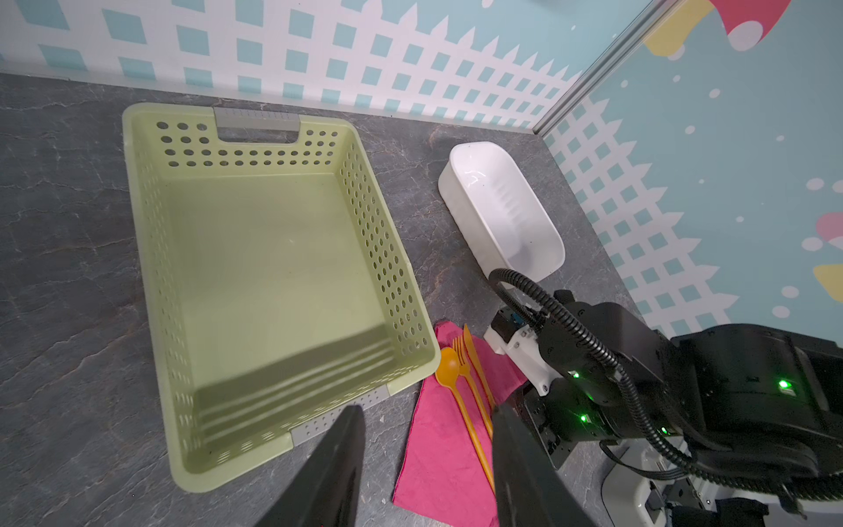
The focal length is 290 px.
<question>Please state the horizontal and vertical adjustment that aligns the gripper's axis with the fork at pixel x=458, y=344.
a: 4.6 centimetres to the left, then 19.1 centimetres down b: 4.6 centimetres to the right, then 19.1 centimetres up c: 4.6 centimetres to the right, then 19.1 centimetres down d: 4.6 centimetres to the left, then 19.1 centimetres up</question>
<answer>c</answer>
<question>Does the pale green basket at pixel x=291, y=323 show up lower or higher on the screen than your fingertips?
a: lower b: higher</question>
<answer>b</answer>
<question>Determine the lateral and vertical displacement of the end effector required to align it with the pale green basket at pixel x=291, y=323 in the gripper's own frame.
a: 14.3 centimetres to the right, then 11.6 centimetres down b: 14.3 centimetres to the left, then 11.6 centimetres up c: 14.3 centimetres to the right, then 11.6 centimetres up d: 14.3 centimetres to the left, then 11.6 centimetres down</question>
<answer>d</answer>
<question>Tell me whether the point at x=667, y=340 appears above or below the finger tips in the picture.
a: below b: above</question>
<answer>b</answer>
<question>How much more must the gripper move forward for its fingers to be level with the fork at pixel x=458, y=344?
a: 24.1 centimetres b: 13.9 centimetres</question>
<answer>a</answer>
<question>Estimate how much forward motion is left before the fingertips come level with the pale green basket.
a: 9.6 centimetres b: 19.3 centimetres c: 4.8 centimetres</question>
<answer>b</answer>
